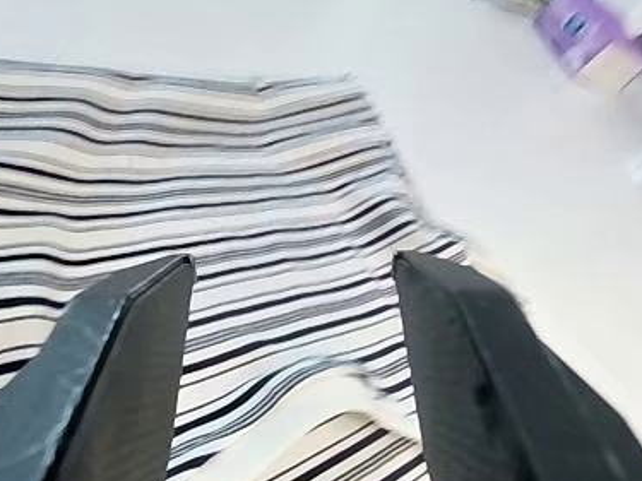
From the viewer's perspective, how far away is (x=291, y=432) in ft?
0.646

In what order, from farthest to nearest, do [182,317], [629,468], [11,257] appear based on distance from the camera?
[11,257] > [182,317] > [629,468]

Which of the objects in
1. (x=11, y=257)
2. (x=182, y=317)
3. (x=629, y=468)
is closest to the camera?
(x=629, y=468)

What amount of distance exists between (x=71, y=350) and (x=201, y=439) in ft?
0.429

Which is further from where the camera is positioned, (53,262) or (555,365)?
(53,262)

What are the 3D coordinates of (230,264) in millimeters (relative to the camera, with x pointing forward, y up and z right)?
(232, -11, -41)

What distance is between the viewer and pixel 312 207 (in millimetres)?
281

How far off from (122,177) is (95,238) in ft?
0.119

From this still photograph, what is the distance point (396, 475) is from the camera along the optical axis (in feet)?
0.691

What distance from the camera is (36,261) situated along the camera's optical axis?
7.38 inches

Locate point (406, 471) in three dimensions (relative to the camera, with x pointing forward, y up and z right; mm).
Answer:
(214, -94, 34)

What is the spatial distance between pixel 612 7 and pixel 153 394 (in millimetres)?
756

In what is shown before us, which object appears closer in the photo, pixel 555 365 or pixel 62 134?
pixel 555 365

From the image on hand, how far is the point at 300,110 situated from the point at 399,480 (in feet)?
0.692

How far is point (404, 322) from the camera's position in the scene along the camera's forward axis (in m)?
0.098

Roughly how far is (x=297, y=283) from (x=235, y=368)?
0.056 meters

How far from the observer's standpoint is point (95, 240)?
8.11 inches

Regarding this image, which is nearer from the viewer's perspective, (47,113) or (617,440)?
(617,440)

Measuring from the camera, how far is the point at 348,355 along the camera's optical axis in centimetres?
23.3

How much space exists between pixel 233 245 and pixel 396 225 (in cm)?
10.6

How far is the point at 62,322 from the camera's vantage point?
0.229 feet

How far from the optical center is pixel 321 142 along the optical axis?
1.026 feet

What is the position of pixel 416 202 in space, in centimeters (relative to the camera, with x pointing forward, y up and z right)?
(32.1, 2.3, 5.9)
